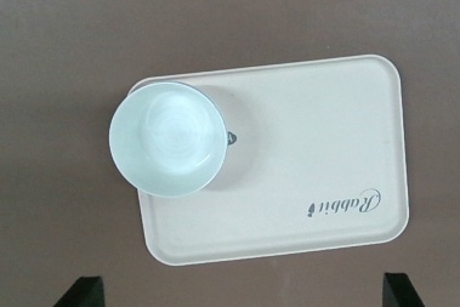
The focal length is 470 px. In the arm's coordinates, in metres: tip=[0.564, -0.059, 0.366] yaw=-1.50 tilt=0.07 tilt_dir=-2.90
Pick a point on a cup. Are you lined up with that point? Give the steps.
Cup: pixel (170, 137)
Spot straight below the gripper: (262, 111)
Error right in the image ~ -0.101 m
Error up in the image ~ -0.025 m
Image right, in the arm's axes = (cos(yaw), sin(yaw)) = (cos(-1.50), sin(-1.50)) = (0.071, -0.997)
Image up, in the arm's axes = (-sin(yaw), cos(yaw)) = (0.997, 0.071)
Move = error right * image right + error up * image up = -0.101 * (0.071, -0.997) + (-0.025) * (0.997, 0.071) = (-0.032, 0.099) m
Goal = tip + move = (0.564, -0.059) + (-0.032, 0.099) = (0.532, 0.040) m
Length of the move = sqrt((-0.032)**2 + 0.099**2) = 0.104 m
Lined up (within 0.02 m)? 0.104 >= 0.02, so no
